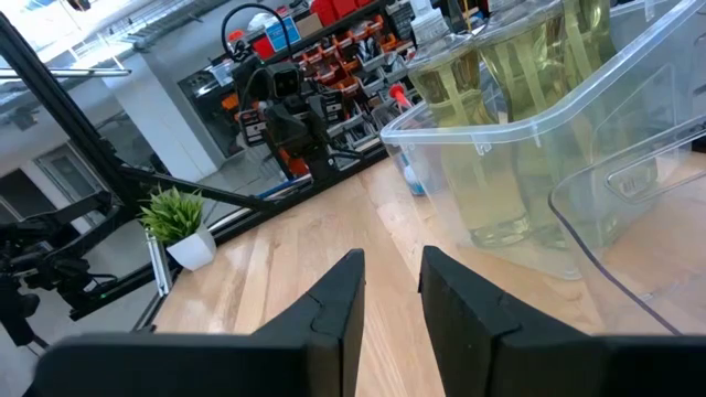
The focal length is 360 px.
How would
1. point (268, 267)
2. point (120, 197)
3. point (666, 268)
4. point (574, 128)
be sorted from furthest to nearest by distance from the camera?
point (120, 197), point (268, 267), point (666, 268), point (574, 128)

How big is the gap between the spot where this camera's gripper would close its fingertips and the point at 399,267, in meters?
0.307

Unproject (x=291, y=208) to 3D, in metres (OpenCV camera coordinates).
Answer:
(-0.133, 0.016, 0.755)

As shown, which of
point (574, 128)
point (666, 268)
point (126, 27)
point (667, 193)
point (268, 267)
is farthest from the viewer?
point (126, 27)

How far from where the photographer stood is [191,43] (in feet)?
15.920

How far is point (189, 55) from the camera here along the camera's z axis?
4.890 m

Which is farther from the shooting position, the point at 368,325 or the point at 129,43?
the point at 129,43

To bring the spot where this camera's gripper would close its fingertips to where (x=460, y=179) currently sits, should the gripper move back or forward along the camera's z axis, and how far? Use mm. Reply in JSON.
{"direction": "forward", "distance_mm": 195}

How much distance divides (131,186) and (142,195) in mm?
25

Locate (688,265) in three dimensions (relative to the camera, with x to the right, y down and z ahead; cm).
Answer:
(23.7, 4.5, 25.1)

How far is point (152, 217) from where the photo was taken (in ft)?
2.166

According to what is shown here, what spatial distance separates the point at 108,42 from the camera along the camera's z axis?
4.419 metres

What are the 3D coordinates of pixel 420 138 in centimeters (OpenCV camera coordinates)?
(5.3, -5.1, 28.7)

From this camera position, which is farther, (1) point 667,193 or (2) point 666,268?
(1) point 667,193

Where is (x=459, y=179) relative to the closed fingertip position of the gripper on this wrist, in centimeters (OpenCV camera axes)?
(7.9, -3.7, 19.6)

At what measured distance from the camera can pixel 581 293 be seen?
271mm

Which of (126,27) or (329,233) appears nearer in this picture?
(329,233)

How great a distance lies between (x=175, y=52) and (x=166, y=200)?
509.3cm

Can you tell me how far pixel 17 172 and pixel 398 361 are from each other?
19.908 feet

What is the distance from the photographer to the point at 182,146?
5.192 m

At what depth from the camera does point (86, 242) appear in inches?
28.45

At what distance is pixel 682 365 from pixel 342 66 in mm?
2379

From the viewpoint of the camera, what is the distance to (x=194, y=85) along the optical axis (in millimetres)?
5009

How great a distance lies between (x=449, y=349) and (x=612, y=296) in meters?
0.244

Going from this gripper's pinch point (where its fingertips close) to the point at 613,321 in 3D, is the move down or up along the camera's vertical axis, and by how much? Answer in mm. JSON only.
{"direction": "down", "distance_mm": 64}

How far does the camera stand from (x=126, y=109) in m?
4.898

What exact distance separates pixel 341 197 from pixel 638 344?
650 millimetres
